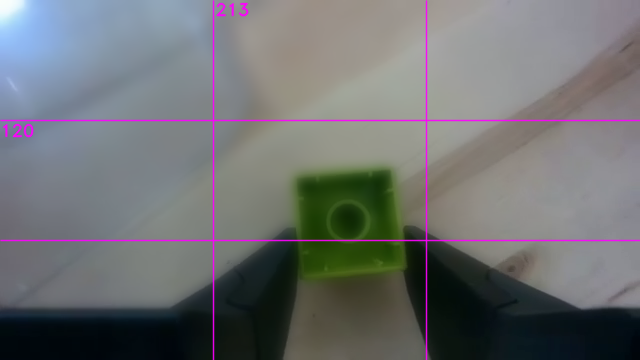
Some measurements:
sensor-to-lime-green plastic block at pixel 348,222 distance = 10.3 cm
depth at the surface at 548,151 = 12.4 cm
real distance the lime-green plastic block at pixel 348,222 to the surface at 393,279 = 3.2 cm
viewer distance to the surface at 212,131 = 12.4 cm
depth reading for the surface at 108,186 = 12.0 cm
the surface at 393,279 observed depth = 11.7 cm
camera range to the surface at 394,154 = 12.3 cm
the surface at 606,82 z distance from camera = 12.8 cm
